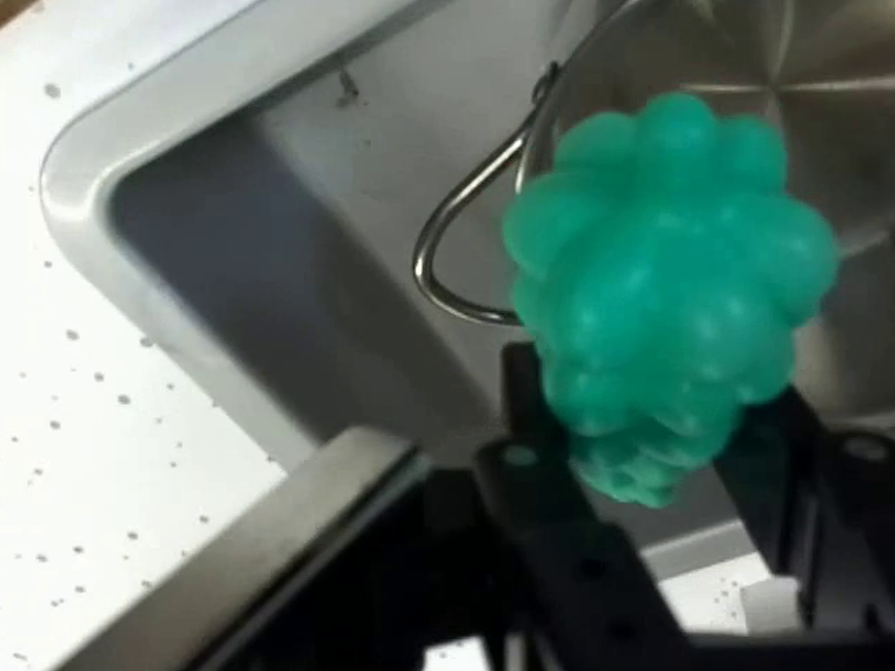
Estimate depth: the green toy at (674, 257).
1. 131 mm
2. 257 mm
1.
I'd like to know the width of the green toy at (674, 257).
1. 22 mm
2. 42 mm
2.
